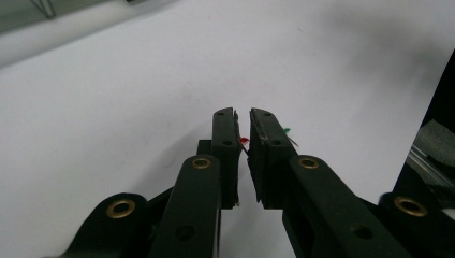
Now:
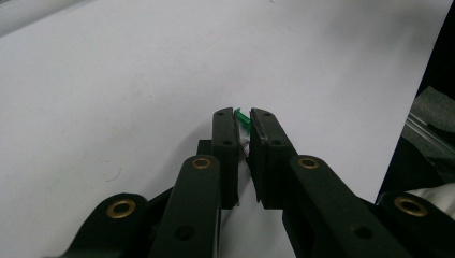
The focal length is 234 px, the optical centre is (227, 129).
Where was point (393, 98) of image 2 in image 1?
[404, 125]
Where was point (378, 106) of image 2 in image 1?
[391, 131]
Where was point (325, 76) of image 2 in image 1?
[347, 100]
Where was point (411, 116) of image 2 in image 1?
[412, 146]
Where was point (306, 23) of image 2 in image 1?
[332, 52]
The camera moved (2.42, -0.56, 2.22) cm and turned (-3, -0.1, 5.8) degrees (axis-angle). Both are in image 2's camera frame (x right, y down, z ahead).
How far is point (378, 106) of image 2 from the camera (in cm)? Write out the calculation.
Same point in image 1: (391, 131)
Lens distortion: small
Corrected for the turn = (391, 131) rotated by (3, 0.1, -5.8) degrees = (391, 102)
Disparity in x = 391 - 378 = 13 px
Pixels from centre = 391 - 227 = 164 px
Depth = (focal length · move right - pixels from centre · move ahead) / disparity = (234 · 2.42 - 164 · 2.22) / 13 = (566.28 - 364.08) / 13 = 202.2 / 13 = 15.6 cm
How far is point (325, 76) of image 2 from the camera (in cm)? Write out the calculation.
Same point in image 1: (347, 100)
Lens distortion: small
Corrected for the turn = (347, 100) rotated by (3, 0.1, -5.8) degrees = (344, 75)
Disparity in x = 344 - 325 = 19 px
Pixels from centre = 344 - 227 = 117 px
Depth = (focal length · move right - pixels from centre · move ahead) / disparity = (234 · 2.42 - 117 · 2.22) / 19 = (566.28 - 259.74) / 19 = 306.54 / 19 = 16.1 cm
